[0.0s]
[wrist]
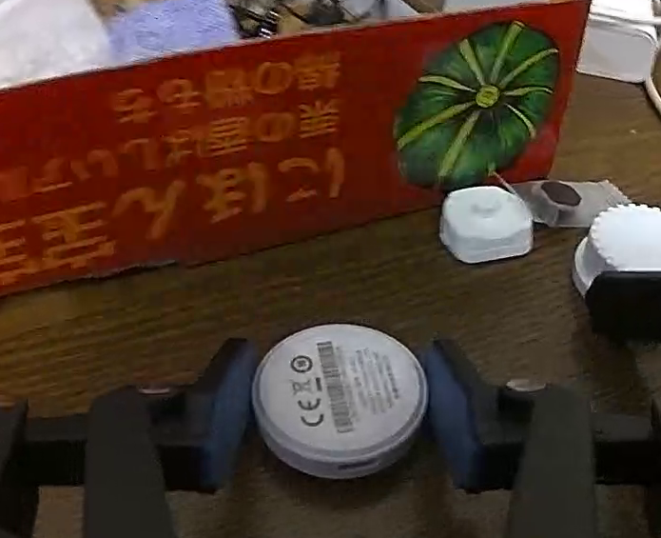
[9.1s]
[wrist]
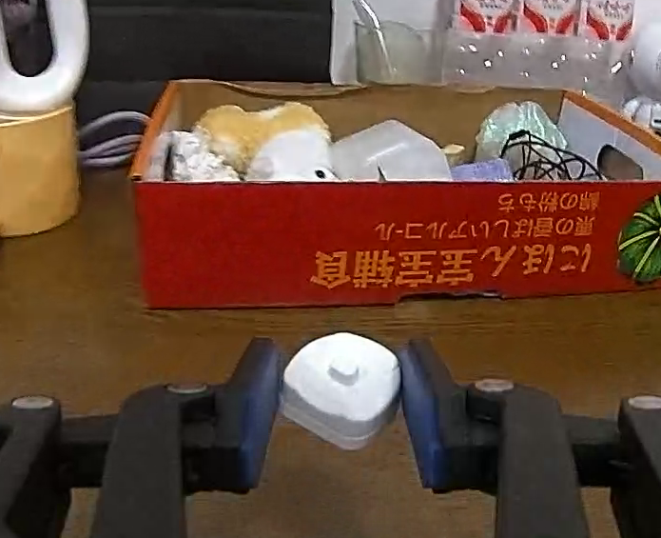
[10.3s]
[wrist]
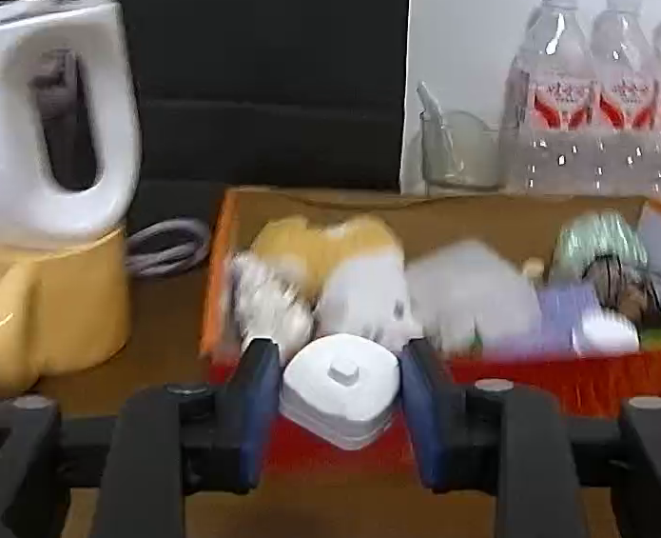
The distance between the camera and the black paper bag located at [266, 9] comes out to 486 millimeters.
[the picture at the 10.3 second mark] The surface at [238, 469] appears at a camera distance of 103 millimeters.
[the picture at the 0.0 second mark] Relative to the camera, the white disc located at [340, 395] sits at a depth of 154 millimeters.
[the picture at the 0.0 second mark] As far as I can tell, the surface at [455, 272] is 209 millimeters from the camera.
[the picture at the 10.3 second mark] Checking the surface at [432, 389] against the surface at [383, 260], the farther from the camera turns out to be the surface at [383, 260].
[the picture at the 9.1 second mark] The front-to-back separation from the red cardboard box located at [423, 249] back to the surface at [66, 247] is 63 millimeters.
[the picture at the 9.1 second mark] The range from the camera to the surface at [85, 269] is 394 millimeters.
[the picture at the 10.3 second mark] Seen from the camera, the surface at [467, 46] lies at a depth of 602 millimeters.
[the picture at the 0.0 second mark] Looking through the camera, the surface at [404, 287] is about 205 millimeters away.
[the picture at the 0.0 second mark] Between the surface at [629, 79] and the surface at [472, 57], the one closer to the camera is the surface at [472, 57].
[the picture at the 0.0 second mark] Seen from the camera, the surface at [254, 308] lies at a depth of 198 millimeters.
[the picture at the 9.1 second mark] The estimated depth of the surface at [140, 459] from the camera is 84 millimeters.
